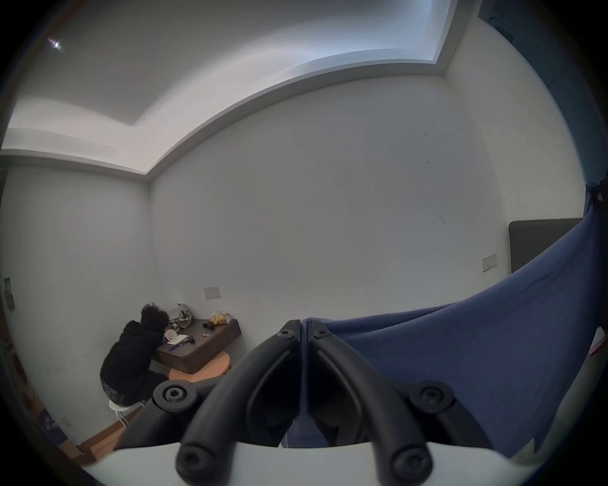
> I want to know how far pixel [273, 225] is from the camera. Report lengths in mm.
1181
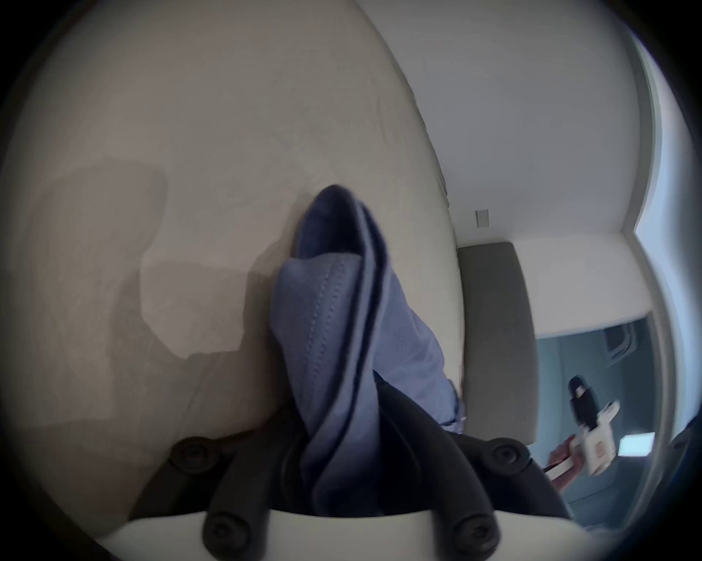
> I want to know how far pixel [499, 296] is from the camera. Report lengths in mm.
1179
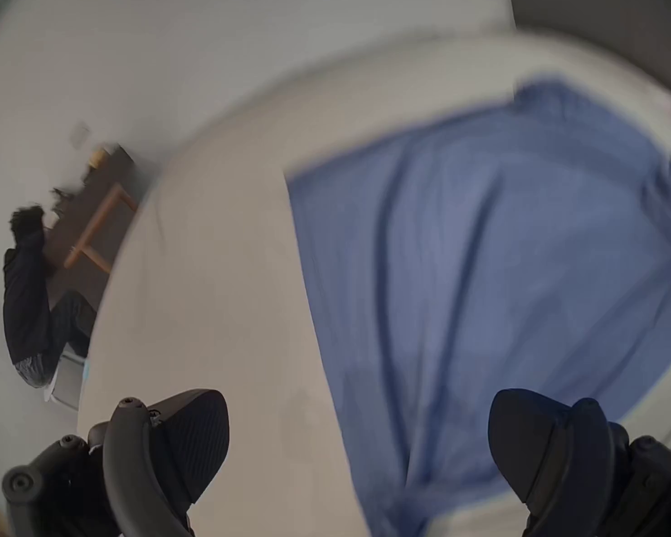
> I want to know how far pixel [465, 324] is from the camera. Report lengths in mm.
211
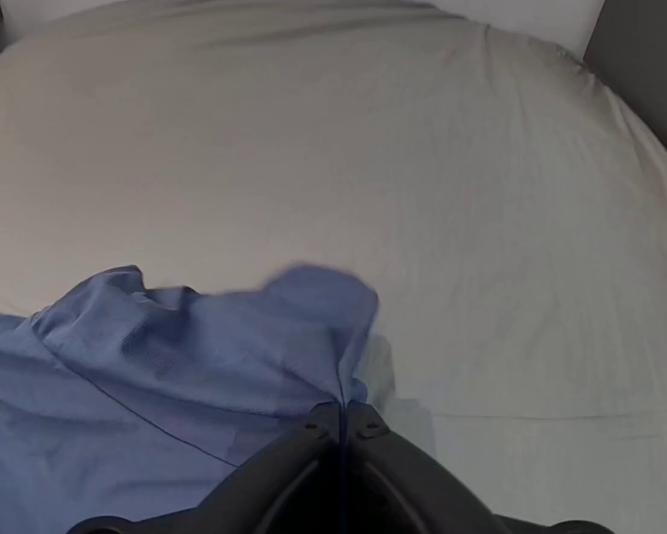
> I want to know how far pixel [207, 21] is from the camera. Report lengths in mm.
611
